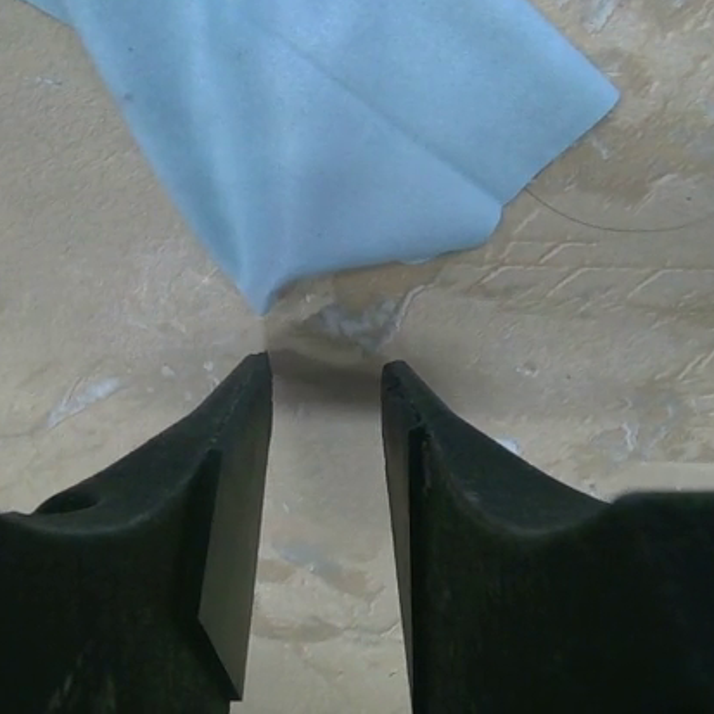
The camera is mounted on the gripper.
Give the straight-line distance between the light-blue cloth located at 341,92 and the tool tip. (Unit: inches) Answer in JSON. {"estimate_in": 2.4}
